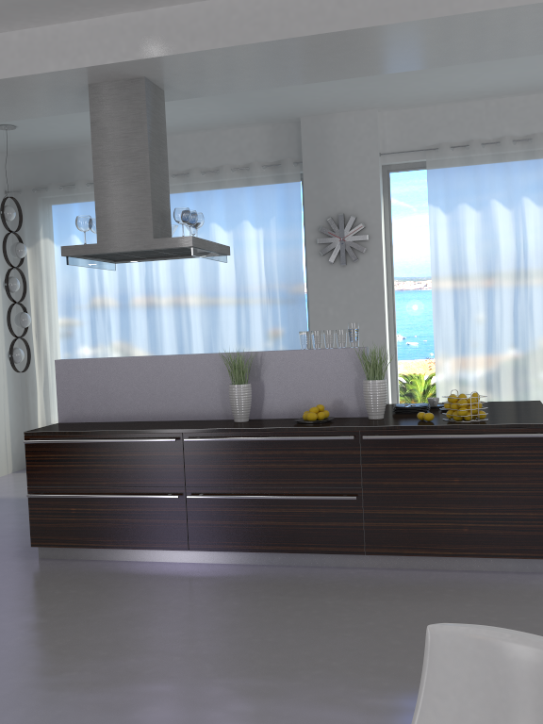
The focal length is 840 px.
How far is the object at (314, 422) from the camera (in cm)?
522.2
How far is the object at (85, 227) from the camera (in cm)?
603.4
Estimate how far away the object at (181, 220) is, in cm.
588.1
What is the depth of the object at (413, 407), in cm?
550.1
